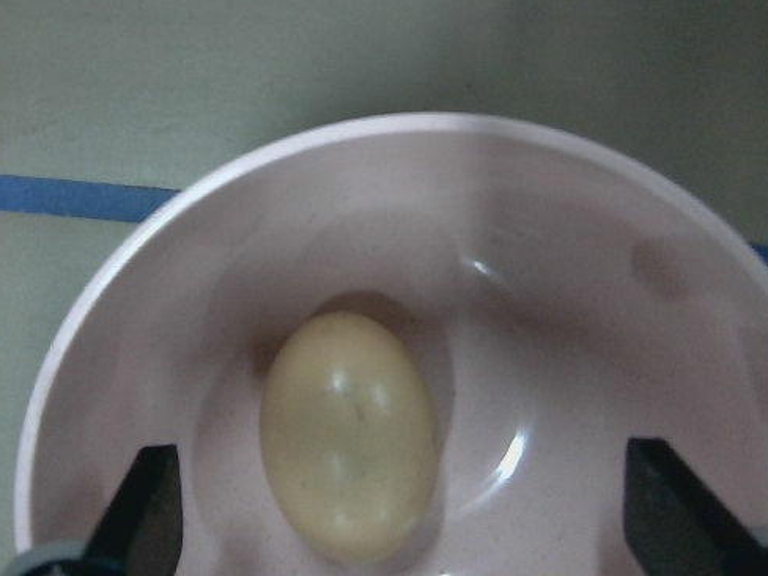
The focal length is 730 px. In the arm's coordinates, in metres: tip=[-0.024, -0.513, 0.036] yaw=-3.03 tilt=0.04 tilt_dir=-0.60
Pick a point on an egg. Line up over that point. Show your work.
Egg: pixel (348, 430)
Going straight down, the gripper lands at: (397, 461)
Error right in the picture ~ -0.011 m
Error up in the picture ~ 0.006 m
Picture right, in the arm's axes = (cos(yaw), sin(yaw)) = (cos(-3.03), sin(-3.03)) = (-0.994, -0.111)
Picture up, in the arm's axes = (-sin(yaw), cos(yaw)) = (0.111, -0.994)
Move = error right * picture right + error up * picture up = -0.011 * (-0.994, -0.111) + 0.006 * (0.111, -0.994) = (0.012, -0.005) m
Goal = tip + move = (-0.024, -0.513) + (0.012, -0.005) = (-0.012, -0.518) m
Length of the move = sqrt(0.012**2 + (-0.005)**2) = 0.013 m
Lined up before moving (within 0.02 m)? 0.013 < 0.02, so yes
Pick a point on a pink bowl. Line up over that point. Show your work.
Pink bowl: pixel (576, 307)
Going straight down, the gripper lands at: (397, 461)
Error right in the picture ~ 0.044 m
Error up in the picture ~ 0.030 m
Picture right, in the arm's axes = (cos(yaw), sin(yaw)) = (cos(-3.03), sin(-3.03)) = (-0.994, -0.111)
Picture up, in the arm's axes = (-sin(yaw), cos(yaw)) = (0.111, -0.994)
Move = error right * picture right + error up * picture up = 0.044 * (-0.994, -0.111) + 0.030 * (0.111, -0.994) = (-0.040, -0.035) m
Goal = tip + move = (-0.024, -0.513) + (-0.040, -0.035) = (-0.064, -0.548) m
Length of the move = sqrt((-0.040)**2 + (-0.035)**2) = 0.053 m
Lined up before moving (within 0.02 m)? 0.053 >= 0.02, so no
